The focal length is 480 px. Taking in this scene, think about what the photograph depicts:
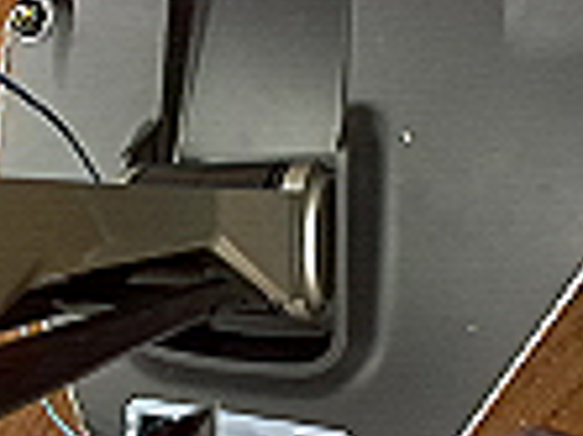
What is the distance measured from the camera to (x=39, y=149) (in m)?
0.53

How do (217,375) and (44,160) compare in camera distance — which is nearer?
(217,375)

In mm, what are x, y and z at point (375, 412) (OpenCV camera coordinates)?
(66, 152, 369)

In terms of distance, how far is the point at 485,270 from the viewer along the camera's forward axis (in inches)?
13.93

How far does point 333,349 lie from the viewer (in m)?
0.36

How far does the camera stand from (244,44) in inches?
19.56

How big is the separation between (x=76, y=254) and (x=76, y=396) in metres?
0.41

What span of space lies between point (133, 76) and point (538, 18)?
0.38 m

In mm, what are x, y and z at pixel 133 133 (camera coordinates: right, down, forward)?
(-166, -89, 502)

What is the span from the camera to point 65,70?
0.53m

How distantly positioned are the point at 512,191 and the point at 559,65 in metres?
0.10

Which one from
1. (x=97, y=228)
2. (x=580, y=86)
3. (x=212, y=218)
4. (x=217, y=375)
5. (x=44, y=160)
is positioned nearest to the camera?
(x=97, y=228)

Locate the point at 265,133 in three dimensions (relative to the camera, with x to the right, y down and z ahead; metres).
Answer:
(-0.026, -0.083, 0.469)

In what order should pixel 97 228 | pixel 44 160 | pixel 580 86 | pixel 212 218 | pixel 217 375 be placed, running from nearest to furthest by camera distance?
pixel 97 228 → pixel 212 218 → pixel 580 86 → pixel 217 375 → pixel 44 160

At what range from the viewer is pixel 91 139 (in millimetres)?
519

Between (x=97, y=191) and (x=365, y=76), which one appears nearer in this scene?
(x=97, y=191)

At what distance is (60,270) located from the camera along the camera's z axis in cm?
14.8

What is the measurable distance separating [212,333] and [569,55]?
0.37 meters

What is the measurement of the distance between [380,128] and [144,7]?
297mm

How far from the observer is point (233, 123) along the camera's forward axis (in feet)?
1.61

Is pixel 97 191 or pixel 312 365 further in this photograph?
pixel 312 365

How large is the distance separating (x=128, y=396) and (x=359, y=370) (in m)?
0.24

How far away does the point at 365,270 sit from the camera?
1.235ft
